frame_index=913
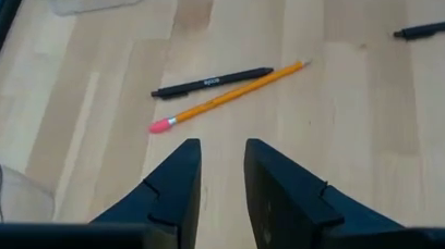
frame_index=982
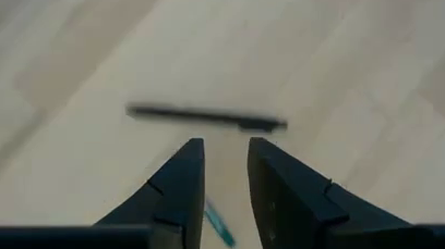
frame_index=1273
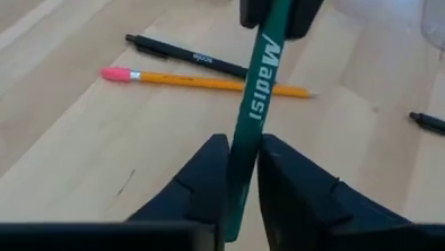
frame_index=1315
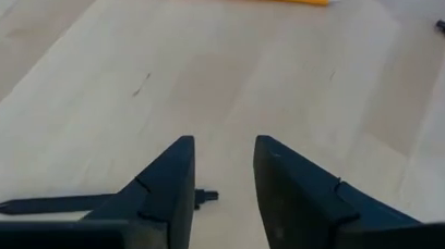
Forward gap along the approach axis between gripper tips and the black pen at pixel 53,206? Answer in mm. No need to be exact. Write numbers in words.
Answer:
Ninety-one millimetres
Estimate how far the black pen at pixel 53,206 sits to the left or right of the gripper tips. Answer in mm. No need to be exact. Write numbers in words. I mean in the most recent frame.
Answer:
Ninety-nine millimetres to the left
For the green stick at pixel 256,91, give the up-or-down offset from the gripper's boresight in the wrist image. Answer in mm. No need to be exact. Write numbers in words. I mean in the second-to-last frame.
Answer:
Twenty-three millimetres up
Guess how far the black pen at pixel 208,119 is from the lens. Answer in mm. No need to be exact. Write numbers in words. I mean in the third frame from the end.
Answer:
Three hundred eighteen millimetres
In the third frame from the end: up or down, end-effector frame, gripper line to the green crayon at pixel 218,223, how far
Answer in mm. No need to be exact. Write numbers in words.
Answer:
One hundred fifty-eight millimetres down
